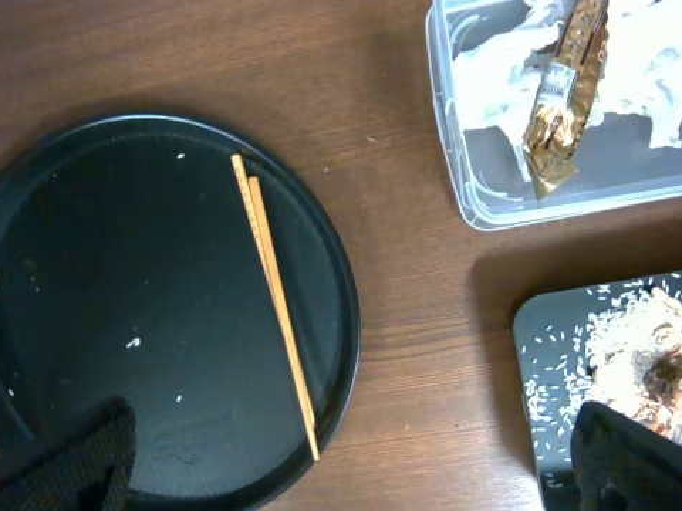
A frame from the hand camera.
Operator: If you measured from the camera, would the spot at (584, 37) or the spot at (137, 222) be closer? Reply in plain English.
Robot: The spot at (584, 37) is in front.
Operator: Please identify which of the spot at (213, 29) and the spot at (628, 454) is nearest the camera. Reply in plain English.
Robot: It looks like the spot at (628, 454) is nearer.
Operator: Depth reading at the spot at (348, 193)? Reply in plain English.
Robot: 39.1 cm, roughly.
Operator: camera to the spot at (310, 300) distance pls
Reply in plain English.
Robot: It's about 39.5 cm away.
